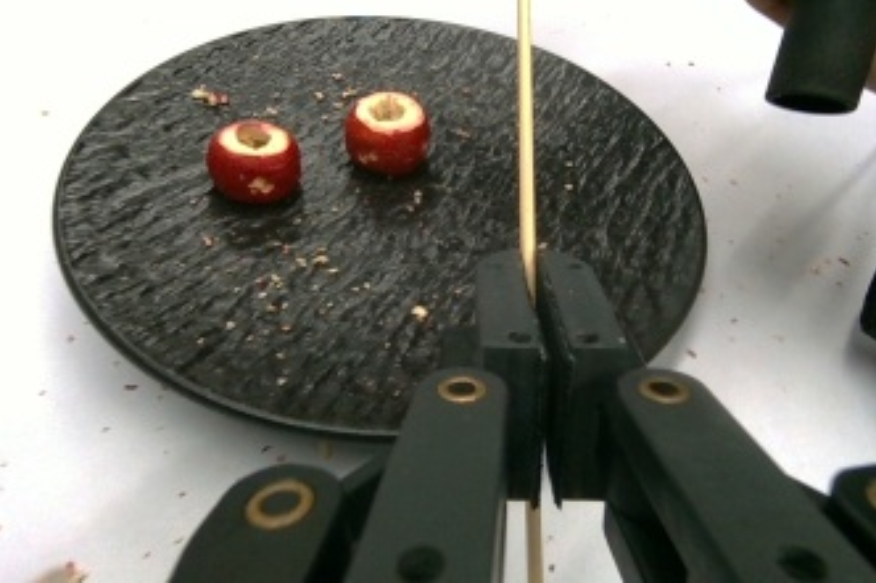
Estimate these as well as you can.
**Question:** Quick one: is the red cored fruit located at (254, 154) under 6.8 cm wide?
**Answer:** yes

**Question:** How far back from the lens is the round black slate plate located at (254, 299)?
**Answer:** The round black slate plate located at (254, 299) sits about 15.9 cm away.

